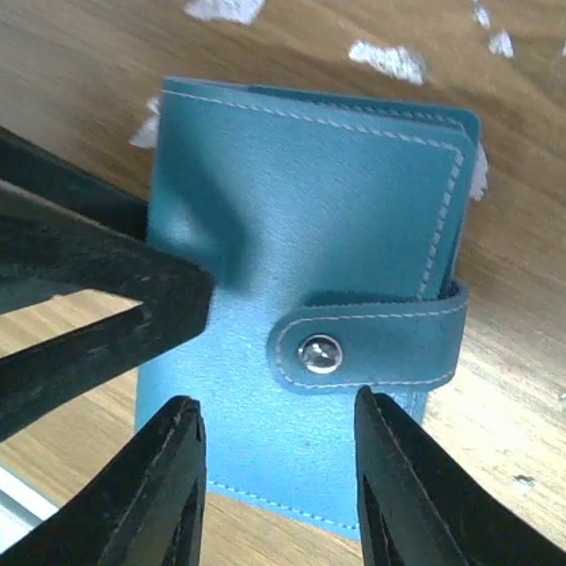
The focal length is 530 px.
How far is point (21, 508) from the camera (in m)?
0.204
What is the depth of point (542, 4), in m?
0.118
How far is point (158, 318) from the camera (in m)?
0.111
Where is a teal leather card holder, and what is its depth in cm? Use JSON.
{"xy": [319, 202], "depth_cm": 11.7}
